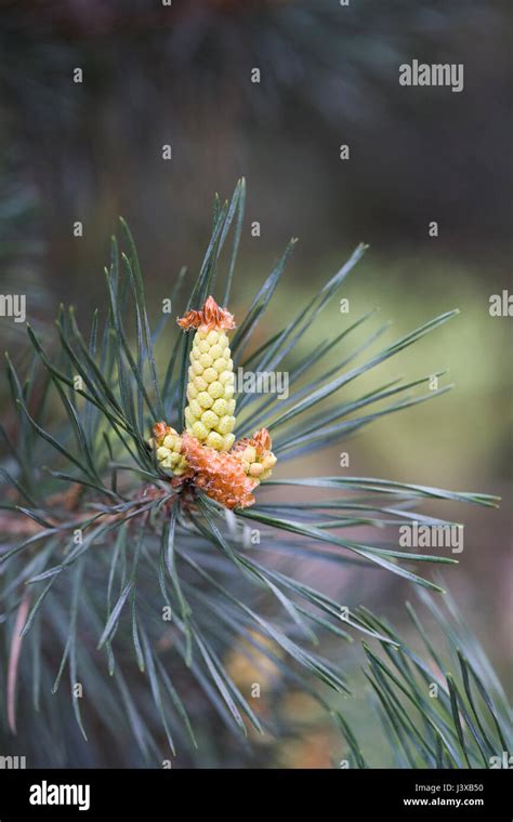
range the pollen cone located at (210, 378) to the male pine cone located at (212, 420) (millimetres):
8
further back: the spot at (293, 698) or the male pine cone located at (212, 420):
spot at (293, 698)
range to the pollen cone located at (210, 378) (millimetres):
215
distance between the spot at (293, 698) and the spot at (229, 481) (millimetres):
117
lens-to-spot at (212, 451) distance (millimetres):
220
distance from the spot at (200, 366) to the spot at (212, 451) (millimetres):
17
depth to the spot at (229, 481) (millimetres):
219
